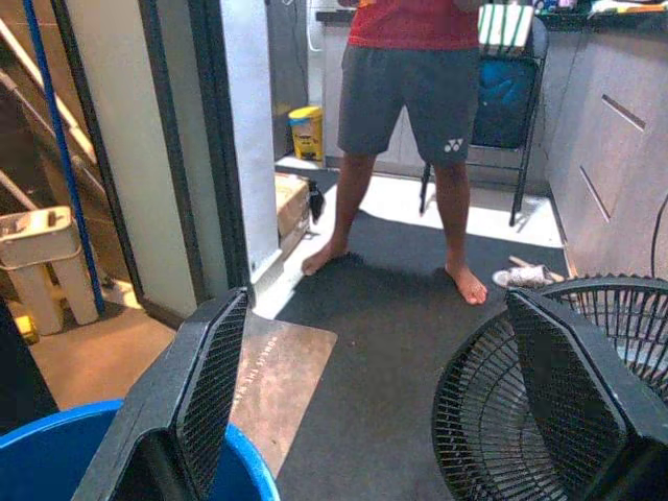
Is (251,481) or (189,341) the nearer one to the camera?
(189,341)

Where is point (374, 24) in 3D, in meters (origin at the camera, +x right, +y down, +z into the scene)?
(0.105, -0.581, 1.098)

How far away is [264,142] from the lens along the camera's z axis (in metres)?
1.211

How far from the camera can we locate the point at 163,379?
0.248 feet

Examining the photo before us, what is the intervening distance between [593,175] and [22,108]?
1738 millimetres

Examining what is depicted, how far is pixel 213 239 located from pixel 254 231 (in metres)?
0.138

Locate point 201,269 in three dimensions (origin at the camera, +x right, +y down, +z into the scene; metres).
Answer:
(-0.331, 0.058, 1.059)

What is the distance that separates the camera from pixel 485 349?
1.368 feet

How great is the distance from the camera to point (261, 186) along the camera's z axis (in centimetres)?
124.3

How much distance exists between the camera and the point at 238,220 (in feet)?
3.790

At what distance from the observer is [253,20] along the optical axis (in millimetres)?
1055

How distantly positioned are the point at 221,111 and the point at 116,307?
0.752 m

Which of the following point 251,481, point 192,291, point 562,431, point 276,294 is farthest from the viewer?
point 276,294

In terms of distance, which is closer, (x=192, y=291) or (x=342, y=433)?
(x=342, y=433)

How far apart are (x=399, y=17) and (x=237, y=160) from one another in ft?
1.800

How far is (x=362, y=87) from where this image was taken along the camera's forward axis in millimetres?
1173

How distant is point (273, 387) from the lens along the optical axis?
1.051m

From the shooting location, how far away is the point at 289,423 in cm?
96.8

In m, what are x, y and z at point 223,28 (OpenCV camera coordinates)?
(-0.252, -0.498, 0.959)

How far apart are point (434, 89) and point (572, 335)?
1145mm

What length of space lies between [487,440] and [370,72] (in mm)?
987

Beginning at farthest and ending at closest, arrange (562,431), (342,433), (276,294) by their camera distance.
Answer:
(276,294), (342,433), (562,431)

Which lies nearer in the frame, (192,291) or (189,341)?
(189,341)
